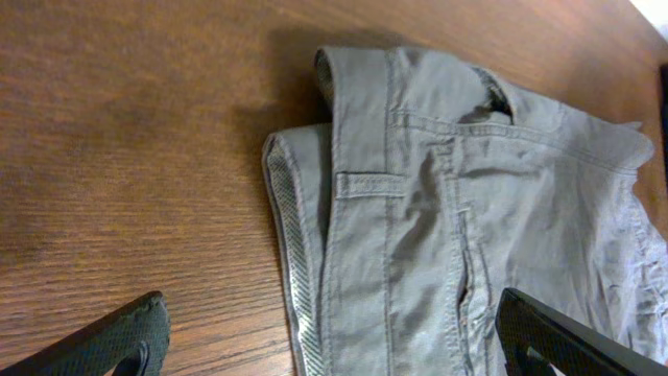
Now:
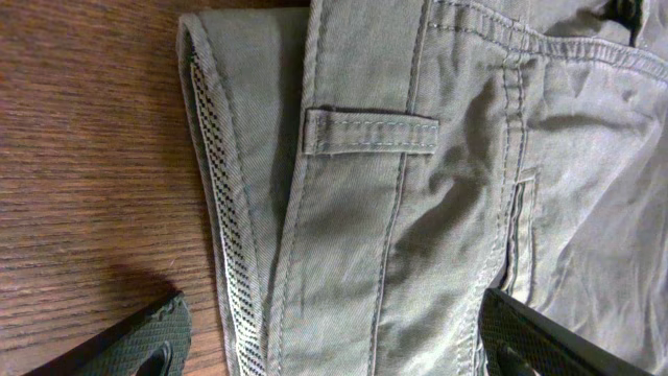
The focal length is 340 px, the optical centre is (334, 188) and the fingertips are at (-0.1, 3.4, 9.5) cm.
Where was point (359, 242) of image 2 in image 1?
[369, 254]
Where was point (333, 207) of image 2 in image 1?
[353, 229]
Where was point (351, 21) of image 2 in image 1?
[352, 128]
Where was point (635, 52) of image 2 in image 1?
[516, 128]
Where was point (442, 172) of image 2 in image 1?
[412, 207]
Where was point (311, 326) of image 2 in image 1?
[347, 314]
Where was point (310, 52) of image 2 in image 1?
[334, 145]
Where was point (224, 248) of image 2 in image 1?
[290, 261]
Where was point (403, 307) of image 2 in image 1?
[403, 299]
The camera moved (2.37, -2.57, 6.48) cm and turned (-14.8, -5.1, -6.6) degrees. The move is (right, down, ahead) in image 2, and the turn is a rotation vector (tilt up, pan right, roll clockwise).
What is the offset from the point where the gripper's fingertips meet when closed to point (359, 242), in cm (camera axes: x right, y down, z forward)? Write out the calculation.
In image 1: (369, 254)
Lens distortion: small
Corrected for the turn = (369, 254) rotated by (14.8, 5.1, 6.6) degrees = (396, 171)
Disparity in y = 171 − 242 = -71 px
Pixels from centre = 171 − 188 = -17 px
Depth = (focal length × move down − pixels from centre × move ahead) ÷ disparity = (340 × (-2.57) − (-17) × 6.48) ÷ (-71) = (-873.8 − (-110.16)) ÷ (-71) = -763.64 ÷ (-71) = 10.8 cm
Right of the camera = (x − centre x) × depth ÷ focal length = (359 − 334) × 10.8 ÷ 340 = 0.8 cm
Down from the camera = (y − centre y) × depth ÷ focal length = (242 − 188) × 10.8 ÷ 340 = 1.7 cm
Offset = (right, down, depth) − fingertips = (0.8, 1.7, 10.8) − (-0.1, 3.4, 9.5) = (0.9, -1.7, 1.3) cm
Between the fingers? no
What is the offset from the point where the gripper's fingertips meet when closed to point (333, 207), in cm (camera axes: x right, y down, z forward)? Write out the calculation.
In image 1: (353, 229)
Lens distortion: small
Corrected for the turn = (353, 229) rotated by (14.8, 5.1, 6.6) degrees = (384, 145)
Disparity in y = 145 − 207 = -62 px
Pixels from centre = 145 − 188 = -43 px
Depth = (focal length × move down − pixels from centre × move ahead) ÷ disparity = (340 × (-2.57) − (-43) × 6.48) ÷ (-62) = (-873.8 − (-278.64)) ÷ (-62) = -595.16 ÷ (-62) = 9.6 cm
Right of the camera = (x − centre x) × depth ÷ focal length = (333 − 334) × 9.6 ÷ 340 = 0.0 cm
Down from the camera = (y − centre y) × depth ÷ focal length = (207 − 188) × 9.6 ÷ 340 = 0.5 cm
Offset = (right, down, depth) − fingertips = (0.0, 0.5, 9.6) − (-0.1, 3.4, 9.5) = (0.1, -2.9, 0.1) cm
Between the fingers? no
